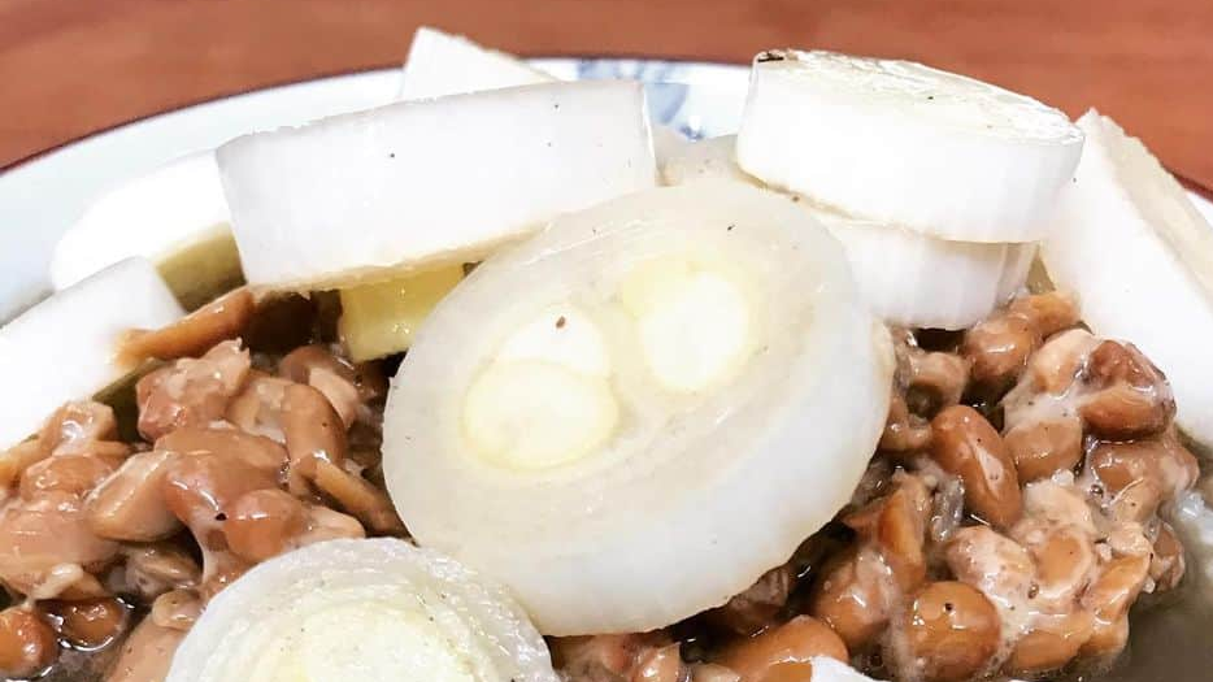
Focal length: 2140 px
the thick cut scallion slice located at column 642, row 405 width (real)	1.5 inches
